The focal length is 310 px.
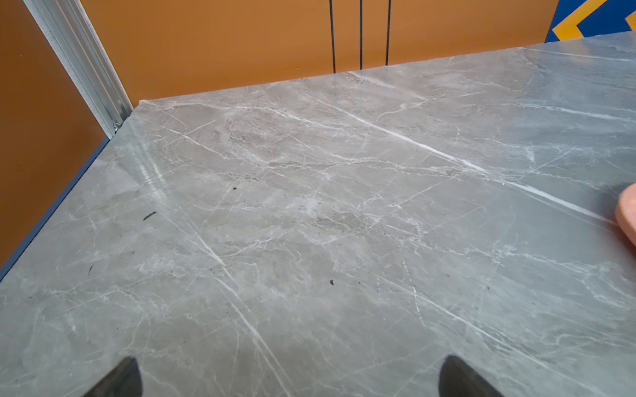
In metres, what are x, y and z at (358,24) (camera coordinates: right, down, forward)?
(0.051, -0.213, 0.410)

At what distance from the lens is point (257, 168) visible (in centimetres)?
29.0

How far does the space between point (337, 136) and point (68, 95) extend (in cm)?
36.2

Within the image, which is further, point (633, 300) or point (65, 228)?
point (65, 228)

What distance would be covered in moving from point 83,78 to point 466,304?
0.51 metres

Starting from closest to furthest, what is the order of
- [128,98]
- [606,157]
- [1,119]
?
[606,157] < [1,119] < [128,98]

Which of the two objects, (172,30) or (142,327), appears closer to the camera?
(142,327)

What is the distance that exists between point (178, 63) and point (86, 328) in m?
0.36

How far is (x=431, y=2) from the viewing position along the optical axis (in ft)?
1.31

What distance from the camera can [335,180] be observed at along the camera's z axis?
0.877 ft

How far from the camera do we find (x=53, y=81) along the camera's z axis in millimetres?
361

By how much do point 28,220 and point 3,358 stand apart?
17.0 cm

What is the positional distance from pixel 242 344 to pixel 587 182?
261mm

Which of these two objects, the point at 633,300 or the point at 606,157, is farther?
the point at 606,157

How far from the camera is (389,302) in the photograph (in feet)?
0.61

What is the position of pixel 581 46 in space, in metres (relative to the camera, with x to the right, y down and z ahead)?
(0.306, -0.167, 0.389)

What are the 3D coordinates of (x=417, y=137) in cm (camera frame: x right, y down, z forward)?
(9.2, -5.4, 29.9)

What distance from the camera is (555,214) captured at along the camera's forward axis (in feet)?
0.73

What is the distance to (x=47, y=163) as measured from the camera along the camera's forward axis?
333 mm

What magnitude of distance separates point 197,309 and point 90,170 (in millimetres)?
232

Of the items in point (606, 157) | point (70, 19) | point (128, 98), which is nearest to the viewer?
point (606, 157)

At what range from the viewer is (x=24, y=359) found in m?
0.18

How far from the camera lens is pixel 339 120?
334 millimetres
